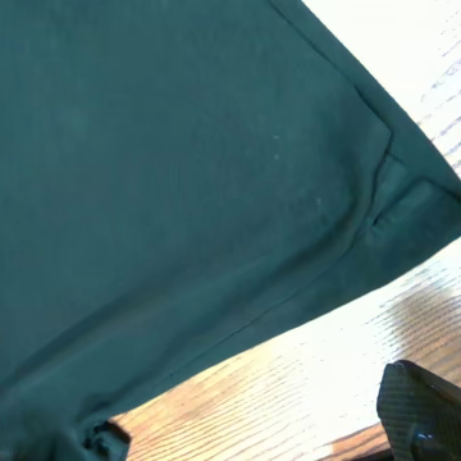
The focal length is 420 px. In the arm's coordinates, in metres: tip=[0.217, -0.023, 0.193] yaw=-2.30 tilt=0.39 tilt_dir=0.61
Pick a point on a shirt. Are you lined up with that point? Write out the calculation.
Shirt: pixel (114, 192)
Spot straight below the gripper: (303, 185)
Gap right in the image ~ -0.147 m
Gap up in the image ~ -0.020 m
Image right, in the arm's axes = (cos(yaw), sin(yaw)) = (cos(-2.30), sin(-2.30)) = (-0.666, -0.746)
Image up, in the arm's axes = (-sin(yaw), cos(yaw)) = (0.746, -0.666)
Move = gap right * image right + gap up * image up = -0.147 * (-0.666, -0.746) + (-0.020) * (0.746, -0.666) = (0.083, 0.123) m
Target = tip + move = (0.217, -0.023) + (0.083, 0.123) = (0.300, 0.100) m
Length of the move = sqrt(0.083**2 + 0.123**2) = 0.148 m
Lined up (within 0.02 m)? 0.148 >= 0.02, so no
